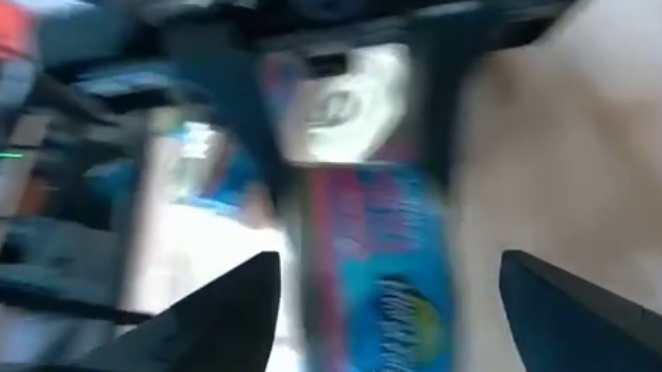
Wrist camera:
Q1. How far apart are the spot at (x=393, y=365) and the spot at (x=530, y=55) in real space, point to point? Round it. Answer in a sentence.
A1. Going straight from the spot at (x=393, y=365) to the spot at (x=530, y=55) covers 0.18 m.

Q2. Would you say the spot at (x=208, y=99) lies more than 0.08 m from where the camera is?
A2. yep

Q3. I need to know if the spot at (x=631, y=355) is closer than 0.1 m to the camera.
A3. yep

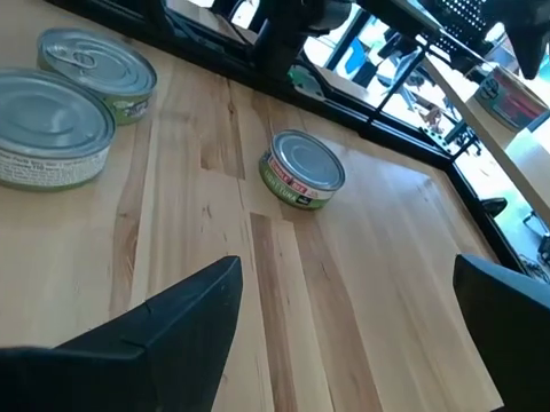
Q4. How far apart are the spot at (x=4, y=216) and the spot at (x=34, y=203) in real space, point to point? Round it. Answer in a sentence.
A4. Going straight from the spot at (x=4, y=216) to the spot at (x=34, y=203) covers 0.02 m.

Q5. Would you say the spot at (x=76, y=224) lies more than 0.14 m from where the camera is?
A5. yep

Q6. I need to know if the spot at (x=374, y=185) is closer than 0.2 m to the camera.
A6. nope

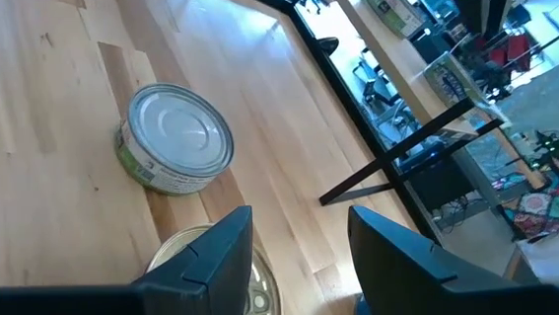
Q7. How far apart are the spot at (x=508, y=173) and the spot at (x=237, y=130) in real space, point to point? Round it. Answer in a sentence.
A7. Going straight from the spot at (x=508, y=173) to the spot at (x=237, y=130) covers 3.39 m.

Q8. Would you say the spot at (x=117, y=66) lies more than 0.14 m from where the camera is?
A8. yep

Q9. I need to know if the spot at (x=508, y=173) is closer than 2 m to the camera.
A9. nope

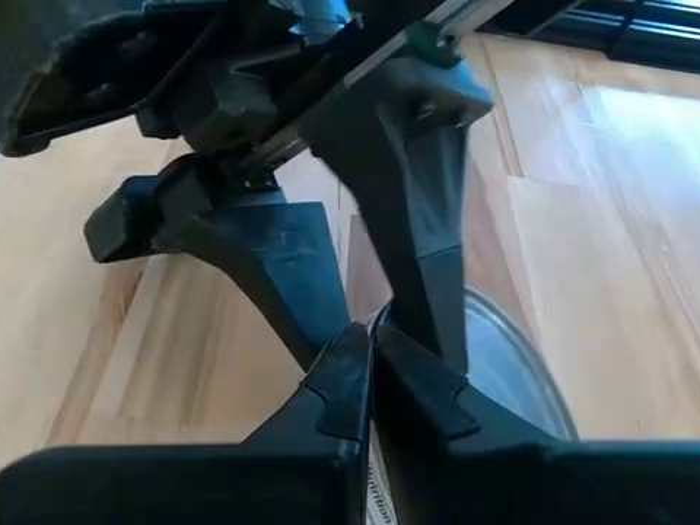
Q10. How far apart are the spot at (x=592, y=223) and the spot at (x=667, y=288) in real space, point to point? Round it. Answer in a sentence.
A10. Going straight from the spot at (x=592, y=223) to the spot at (x=667, y=288) covers 0.05 m.

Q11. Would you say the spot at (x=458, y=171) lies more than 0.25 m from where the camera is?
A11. nope

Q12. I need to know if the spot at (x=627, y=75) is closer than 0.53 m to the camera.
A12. yep

